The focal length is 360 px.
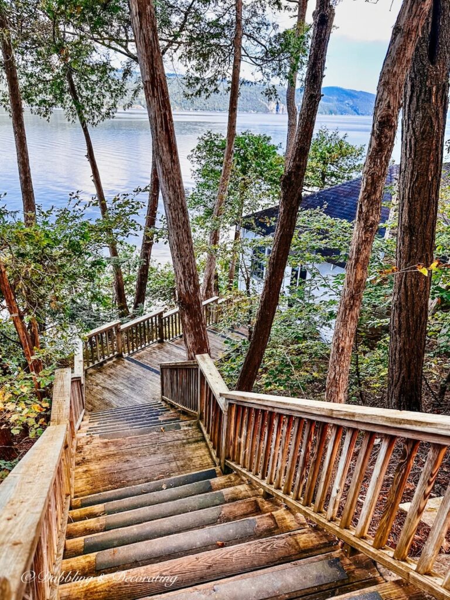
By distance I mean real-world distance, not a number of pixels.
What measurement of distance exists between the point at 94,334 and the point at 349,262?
235 inches

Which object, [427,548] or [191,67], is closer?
[427,548]

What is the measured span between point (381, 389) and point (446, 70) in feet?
13.9

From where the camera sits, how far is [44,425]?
17.4ft

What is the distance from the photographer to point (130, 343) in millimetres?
8984

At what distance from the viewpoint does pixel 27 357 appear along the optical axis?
198 inches

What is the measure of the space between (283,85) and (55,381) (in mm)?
10111

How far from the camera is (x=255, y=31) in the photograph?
9477mm

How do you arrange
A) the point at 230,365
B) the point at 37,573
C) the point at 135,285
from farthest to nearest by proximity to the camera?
1. the point at 135,285
2. the point at 230,365
3. the point at 37,573

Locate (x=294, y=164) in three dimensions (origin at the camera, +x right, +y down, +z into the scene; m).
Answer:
(0.82, -1.60, 4.24)

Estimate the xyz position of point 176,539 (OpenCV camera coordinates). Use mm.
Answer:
(-283, 1404, 2094)

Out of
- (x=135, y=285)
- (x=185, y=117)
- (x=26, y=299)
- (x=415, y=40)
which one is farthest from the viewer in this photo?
(x=185, y=117)

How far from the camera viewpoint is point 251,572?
1803 millimetres

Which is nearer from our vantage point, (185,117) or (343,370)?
(343,370)

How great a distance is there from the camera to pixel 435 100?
312 centimetres

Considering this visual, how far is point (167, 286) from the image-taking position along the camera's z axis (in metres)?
14.0

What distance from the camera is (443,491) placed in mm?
2930

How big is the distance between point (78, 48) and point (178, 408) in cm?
848

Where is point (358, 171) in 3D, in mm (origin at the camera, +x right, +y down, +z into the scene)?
(6257, -6010, 16797)

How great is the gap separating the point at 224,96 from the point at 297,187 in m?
8.44

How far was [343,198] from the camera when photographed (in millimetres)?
12406

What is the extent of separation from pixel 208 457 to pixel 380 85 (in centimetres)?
391

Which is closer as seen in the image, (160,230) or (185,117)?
(160,230)
